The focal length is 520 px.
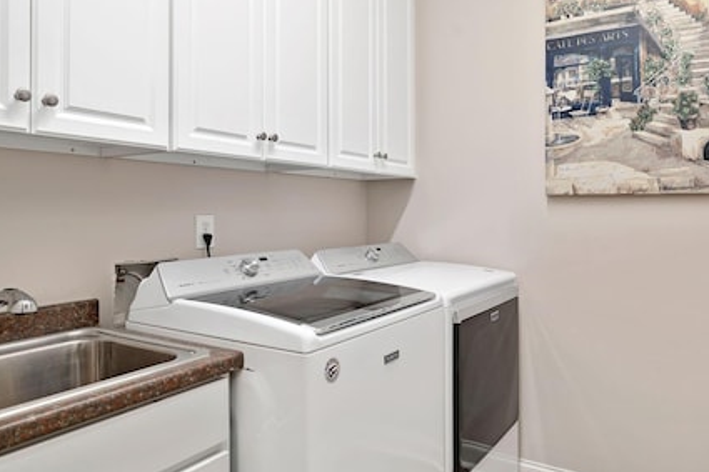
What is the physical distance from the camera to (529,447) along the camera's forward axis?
231 cm

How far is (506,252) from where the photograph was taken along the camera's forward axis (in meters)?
2.32

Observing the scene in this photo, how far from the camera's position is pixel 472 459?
6.16 ft

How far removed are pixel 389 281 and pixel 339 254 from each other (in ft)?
1.01

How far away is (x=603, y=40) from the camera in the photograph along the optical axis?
198 centimetres

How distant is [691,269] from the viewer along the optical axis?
6.17 feet

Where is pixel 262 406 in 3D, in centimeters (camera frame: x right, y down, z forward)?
(-22, 42, 133)

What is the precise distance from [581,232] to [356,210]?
114 cm

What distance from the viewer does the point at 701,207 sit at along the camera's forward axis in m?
1.84

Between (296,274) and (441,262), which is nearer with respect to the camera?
(296,274)

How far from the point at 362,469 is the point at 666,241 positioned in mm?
1425

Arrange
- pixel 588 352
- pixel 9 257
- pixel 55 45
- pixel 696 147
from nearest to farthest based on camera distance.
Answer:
pixel 55 45 < pixel 9 257 < pixel 696 147 < pixel 588 352

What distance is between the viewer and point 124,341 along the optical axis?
4.90ft

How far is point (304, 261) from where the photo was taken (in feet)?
6.66

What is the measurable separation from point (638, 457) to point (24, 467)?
6.81ft

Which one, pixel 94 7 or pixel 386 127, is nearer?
pixel 94 7

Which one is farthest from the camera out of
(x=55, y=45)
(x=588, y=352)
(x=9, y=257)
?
(x=588, y=352)

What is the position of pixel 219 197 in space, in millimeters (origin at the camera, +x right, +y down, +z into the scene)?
(-512, -152, 2014)

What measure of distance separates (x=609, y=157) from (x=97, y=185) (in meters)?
1.87

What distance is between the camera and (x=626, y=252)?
2015 millimetres

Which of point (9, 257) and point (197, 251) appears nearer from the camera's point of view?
point (9, 257)

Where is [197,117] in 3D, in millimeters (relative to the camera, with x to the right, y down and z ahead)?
(-456, -351, 1532)

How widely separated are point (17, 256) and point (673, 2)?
2.34 metres
